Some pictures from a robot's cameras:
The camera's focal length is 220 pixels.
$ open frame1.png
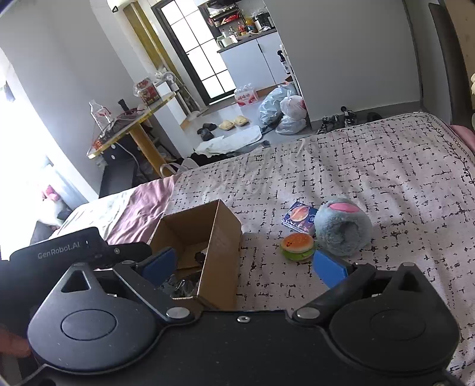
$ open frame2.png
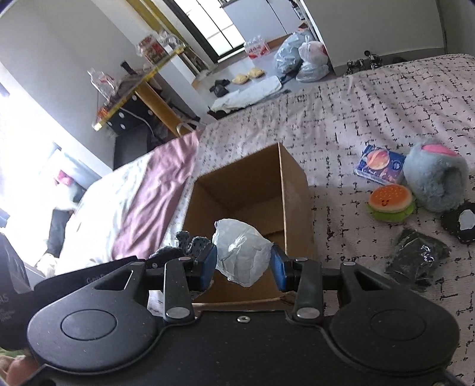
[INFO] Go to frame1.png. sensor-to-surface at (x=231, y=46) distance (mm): 2133
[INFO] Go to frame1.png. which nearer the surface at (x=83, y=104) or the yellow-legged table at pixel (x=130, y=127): yellow-legged table at pixel (x=130, y=127)
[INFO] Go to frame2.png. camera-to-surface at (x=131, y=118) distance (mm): 1206
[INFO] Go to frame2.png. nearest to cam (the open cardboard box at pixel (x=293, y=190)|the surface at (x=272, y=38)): open cardboard box at pixel (x=293, y=190)
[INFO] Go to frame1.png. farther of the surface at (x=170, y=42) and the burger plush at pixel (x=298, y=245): surface at (x=170, y=42)
